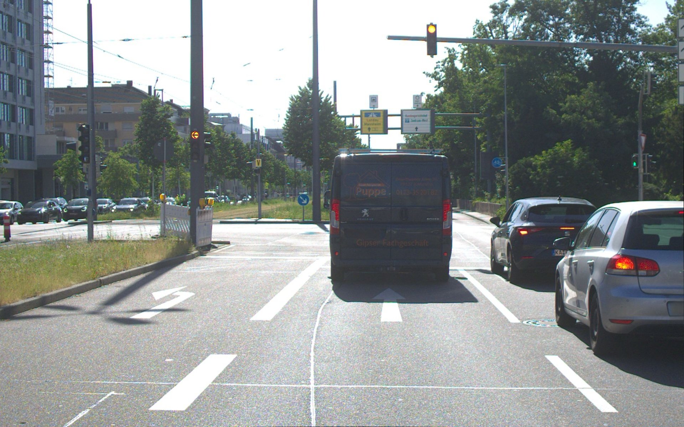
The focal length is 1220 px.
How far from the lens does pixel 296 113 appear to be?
226ft

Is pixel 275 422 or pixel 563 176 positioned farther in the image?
pixel 563 176

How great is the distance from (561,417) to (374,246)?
1166cm

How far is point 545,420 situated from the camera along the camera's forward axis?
27.2 feet

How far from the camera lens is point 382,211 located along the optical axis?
65.9 feet

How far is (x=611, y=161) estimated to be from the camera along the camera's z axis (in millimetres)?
70605

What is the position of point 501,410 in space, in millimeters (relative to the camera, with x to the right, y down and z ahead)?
(1161, 1435, 8769)

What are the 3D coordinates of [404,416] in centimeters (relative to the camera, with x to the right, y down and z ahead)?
(45, 143, 848)

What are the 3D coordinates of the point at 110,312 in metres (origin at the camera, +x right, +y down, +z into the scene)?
(-2.84, 1.28, 15.13)

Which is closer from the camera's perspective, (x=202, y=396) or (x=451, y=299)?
(x=202, y=396)

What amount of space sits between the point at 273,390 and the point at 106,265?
11786mm

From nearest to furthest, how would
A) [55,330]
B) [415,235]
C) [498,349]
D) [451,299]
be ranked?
[498,349]
[55,330]
[451,299]
[415,235]

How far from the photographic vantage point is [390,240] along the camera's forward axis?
20073 millimetres

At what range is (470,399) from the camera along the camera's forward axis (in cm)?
921

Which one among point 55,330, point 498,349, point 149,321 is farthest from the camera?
point 149,321

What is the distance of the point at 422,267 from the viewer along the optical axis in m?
19.9

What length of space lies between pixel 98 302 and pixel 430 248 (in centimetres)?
586

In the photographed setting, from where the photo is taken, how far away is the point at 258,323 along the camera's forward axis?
14.2m

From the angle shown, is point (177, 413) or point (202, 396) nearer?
point (177, 413)

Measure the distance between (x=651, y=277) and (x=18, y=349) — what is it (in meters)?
5.96

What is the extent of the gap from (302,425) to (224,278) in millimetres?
13421

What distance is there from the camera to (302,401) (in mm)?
9085

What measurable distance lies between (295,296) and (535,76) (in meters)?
63.3
